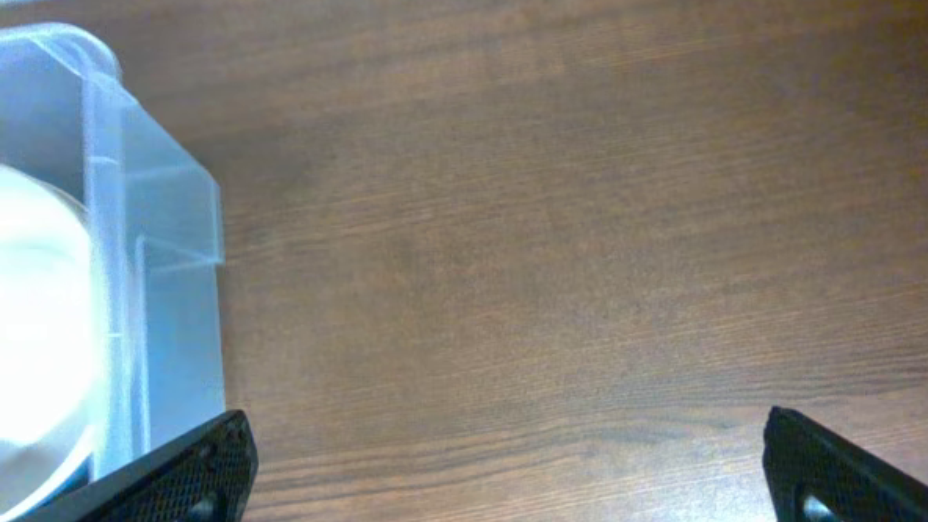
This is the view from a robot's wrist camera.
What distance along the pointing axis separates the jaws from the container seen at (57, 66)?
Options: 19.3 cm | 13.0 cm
19.3 cm
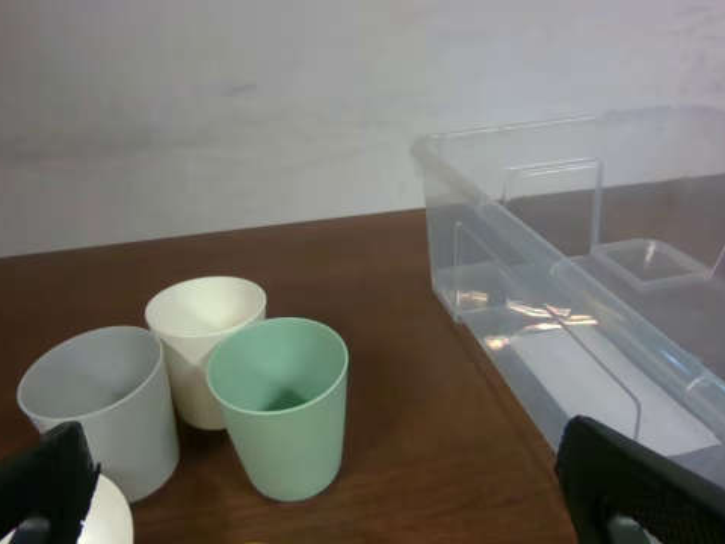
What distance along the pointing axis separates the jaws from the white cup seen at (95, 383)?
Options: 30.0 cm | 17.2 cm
17.2 cm
